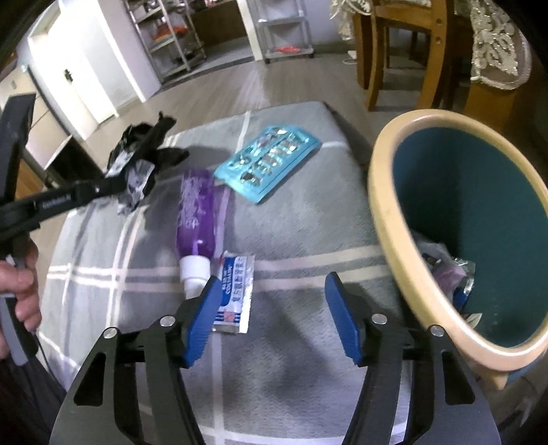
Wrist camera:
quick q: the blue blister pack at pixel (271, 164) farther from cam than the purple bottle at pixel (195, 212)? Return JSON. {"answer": true}
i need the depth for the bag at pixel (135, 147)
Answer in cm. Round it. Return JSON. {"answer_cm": 17}
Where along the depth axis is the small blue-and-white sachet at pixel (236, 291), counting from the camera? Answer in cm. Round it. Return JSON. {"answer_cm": 13}
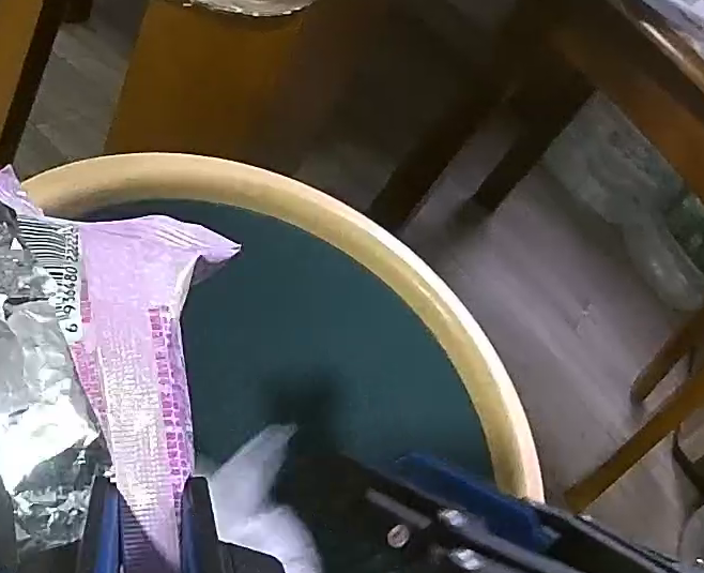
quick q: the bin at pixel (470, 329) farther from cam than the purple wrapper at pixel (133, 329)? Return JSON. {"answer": true}
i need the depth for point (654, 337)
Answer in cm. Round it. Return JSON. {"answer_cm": 108}
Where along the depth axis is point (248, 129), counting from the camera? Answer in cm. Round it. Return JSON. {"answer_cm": 35}
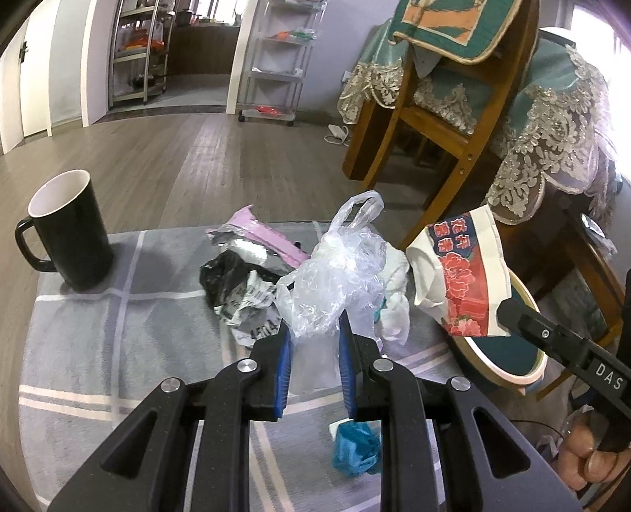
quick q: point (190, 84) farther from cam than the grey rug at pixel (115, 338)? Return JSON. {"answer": true}
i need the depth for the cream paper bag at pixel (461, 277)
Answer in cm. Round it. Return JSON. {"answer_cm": 16}
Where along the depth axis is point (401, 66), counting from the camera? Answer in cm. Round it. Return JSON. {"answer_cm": 63}
